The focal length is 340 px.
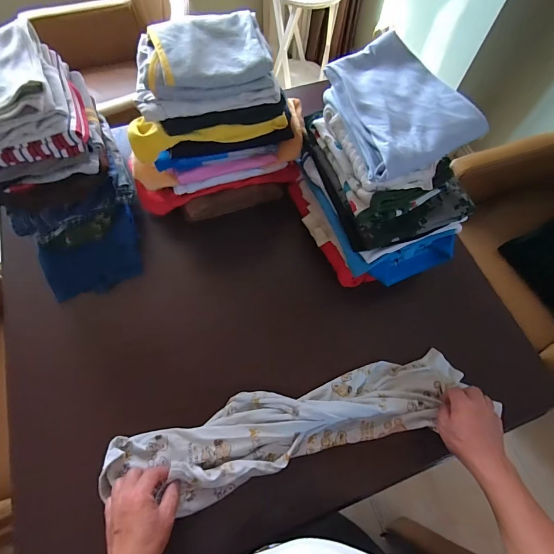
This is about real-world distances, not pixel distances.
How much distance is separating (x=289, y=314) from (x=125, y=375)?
1.472 ft

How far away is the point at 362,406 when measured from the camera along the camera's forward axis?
1.932 ft

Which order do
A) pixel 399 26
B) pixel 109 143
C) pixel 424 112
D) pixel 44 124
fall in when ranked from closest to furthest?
pixel 424 112
pixel 44 124
pixel 109 143
pixel 399 26

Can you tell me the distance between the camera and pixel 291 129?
2.222ft

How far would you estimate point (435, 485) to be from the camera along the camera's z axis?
124.7 cm

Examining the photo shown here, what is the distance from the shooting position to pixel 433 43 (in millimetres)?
1523

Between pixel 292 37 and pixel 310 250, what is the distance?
1785mm

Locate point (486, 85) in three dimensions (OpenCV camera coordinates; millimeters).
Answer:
(1040, -949, 1669)

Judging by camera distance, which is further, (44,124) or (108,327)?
(108,327)

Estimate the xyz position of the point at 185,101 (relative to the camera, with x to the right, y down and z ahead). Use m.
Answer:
(-0.149, -0.283, 0.543)

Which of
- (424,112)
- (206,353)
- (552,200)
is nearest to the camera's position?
(424,112)

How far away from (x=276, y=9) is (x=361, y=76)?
5.419 ft

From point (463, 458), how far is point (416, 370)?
0.17 m

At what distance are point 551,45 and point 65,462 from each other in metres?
2.13

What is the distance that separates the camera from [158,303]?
88.3 cm

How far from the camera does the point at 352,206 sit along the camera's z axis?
0.57 metres

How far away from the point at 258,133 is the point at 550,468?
2.16m

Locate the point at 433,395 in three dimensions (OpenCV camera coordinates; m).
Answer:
(0.293, 0.222, 0.627)

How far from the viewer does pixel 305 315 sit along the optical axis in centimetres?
95.7

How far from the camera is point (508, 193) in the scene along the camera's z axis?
44.90 inches

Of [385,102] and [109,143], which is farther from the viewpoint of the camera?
[109,143]

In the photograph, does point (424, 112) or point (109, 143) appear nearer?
point (424, 112)

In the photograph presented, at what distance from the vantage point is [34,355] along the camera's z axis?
0.67m
